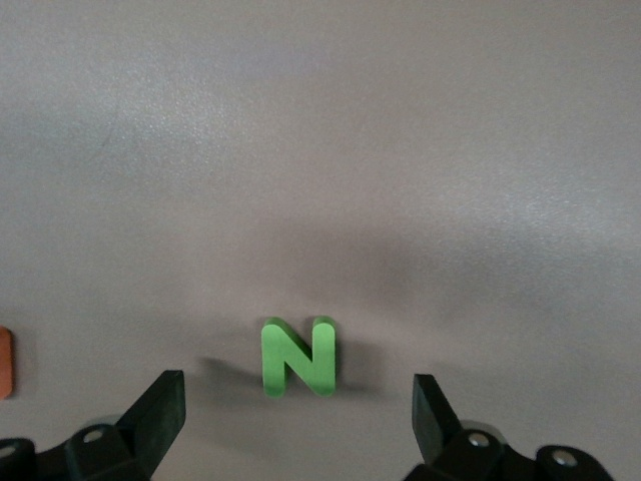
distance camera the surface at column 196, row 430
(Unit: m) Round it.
I'd say 0.17 meters.

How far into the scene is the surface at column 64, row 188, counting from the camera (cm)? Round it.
About 15 centimeters from the camera.

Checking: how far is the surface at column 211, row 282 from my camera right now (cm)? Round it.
I'd say 16 centimeters.

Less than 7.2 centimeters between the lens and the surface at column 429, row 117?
no

